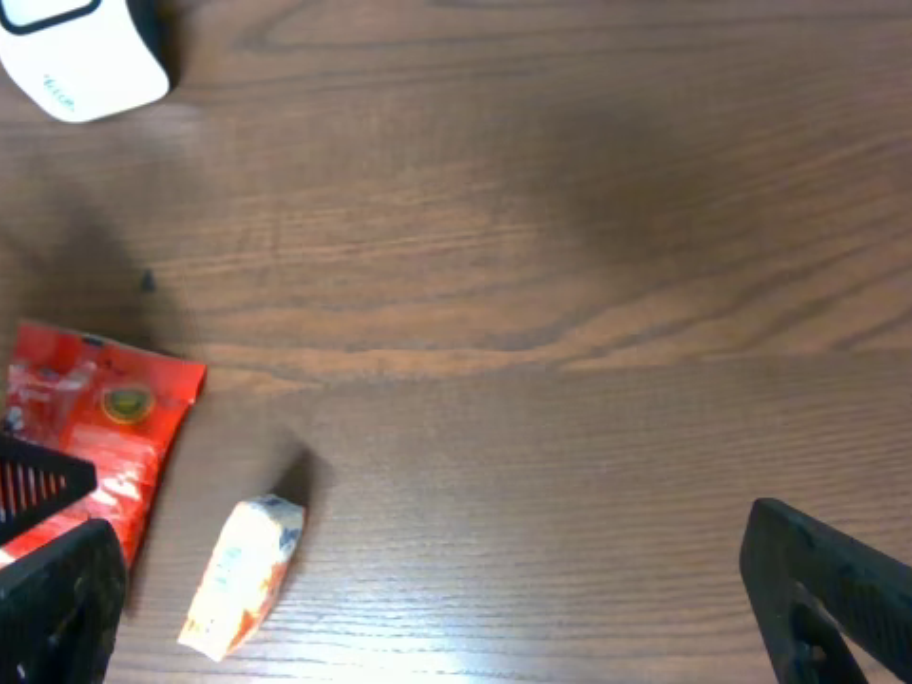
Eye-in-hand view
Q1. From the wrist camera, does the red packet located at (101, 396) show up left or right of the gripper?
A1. left

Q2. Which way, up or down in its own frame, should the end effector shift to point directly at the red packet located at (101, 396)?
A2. down

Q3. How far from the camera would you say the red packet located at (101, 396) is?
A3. about 14.3 in

